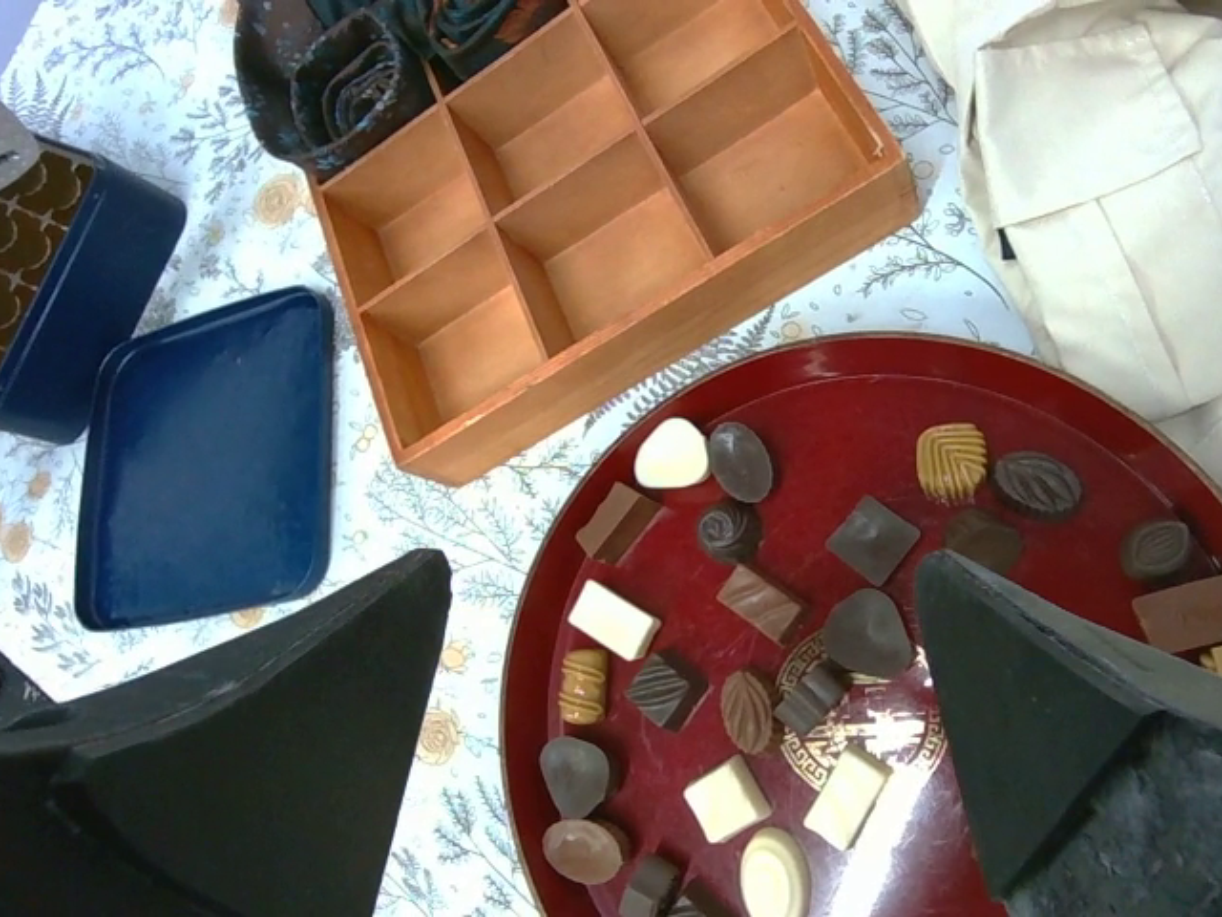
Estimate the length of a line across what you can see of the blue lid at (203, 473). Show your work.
True size ≈ 18.9 cm
Edge pixels: (202, 615), (206, 313)
Size in the image = sqrt((206 - 202)^2 + (615 - 313)^2) = 302 px
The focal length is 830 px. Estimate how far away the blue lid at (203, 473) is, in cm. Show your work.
Distance = focal length * true size / size in the image = 830 * 18.9 / 302 = 51.9 cm
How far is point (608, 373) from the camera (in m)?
0.381
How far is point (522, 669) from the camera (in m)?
0.364
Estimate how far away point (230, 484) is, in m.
0.477
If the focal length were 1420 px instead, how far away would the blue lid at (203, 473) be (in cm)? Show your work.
Distance = focal length * true size / size in the image = 1420 * 18.9 / 302 = 88.9 cm
